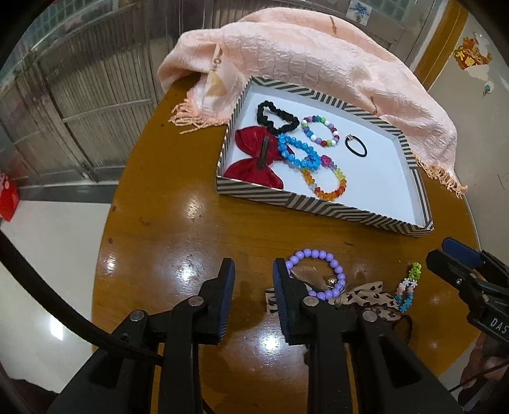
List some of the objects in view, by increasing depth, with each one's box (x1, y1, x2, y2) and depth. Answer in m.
multicolored bead bracelet: [286, 248, 346, 300], 0.174 m
striped shallow box: [216, 77, 434, 237], 0.199 m
multicolored bead bracelet: [395, 262, 421, 313], 0.202 m
red bow hair clip: [224, 126, 284, 189], 0.241 m
multicolored bead bracelet: [277, 133, 321, 171], 0.251 m
multicolored bead bracelet: [301, 155, 347, 201], 0.255 m
black scrunchie: [257, 101, 299, 137], 0.261 m
multicolored bead bracelet: [301, 115, 339, 147], 0.272 m

